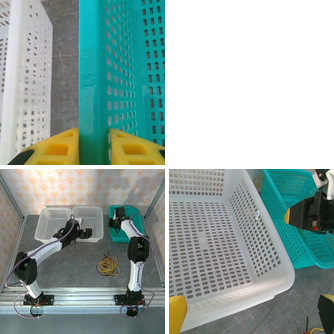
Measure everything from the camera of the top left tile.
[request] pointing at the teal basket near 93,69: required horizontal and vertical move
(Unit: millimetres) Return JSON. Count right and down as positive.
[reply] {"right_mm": -2, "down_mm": -44}
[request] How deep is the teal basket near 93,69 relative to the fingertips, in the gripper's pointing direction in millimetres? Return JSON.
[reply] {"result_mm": 8}
